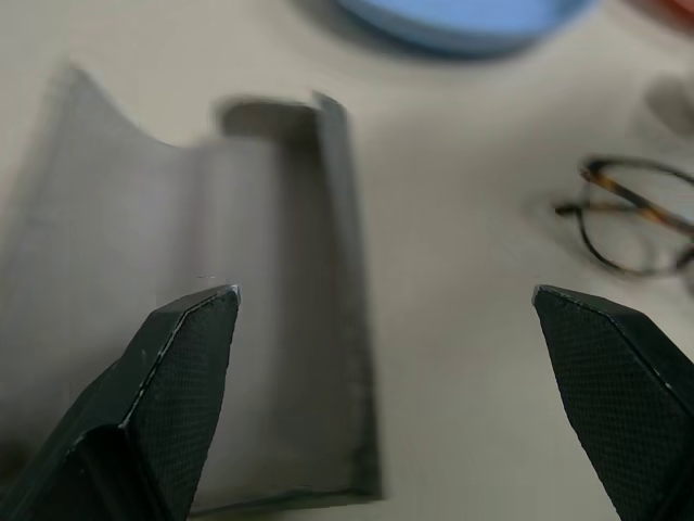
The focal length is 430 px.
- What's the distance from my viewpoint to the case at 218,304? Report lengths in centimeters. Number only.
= 9.2
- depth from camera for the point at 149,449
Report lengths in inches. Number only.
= 2.4
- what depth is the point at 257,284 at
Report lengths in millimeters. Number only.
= 166
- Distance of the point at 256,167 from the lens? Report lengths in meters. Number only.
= 0.197
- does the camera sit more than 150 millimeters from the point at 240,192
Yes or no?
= yes
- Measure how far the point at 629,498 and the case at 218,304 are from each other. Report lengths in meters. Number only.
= 0.082
